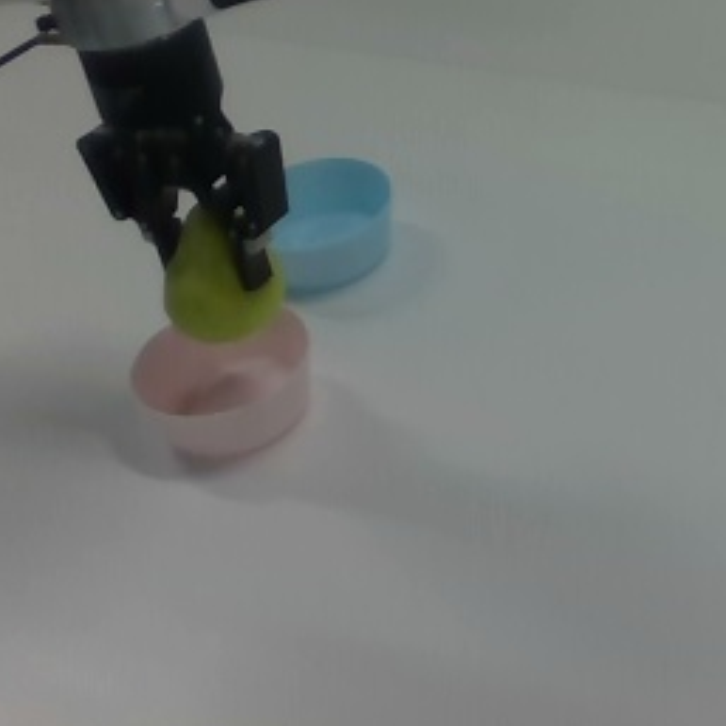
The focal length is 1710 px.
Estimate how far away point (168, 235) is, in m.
1.092
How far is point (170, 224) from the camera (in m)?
1.093
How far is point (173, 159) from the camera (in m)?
1.029
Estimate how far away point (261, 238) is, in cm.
106.2
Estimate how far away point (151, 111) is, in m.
1.000
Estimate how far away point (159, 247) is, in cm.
109.0
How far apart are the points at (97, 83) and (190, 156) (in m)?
0.071
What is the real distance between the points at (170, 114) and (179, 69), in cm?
2.7
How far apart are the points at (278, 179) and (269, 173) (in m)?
0.010
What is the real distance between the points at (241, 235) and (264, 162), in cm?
5.4
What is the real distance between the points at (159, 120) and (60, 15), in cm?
8.1
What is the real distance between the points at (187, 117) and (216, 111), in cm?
2.0
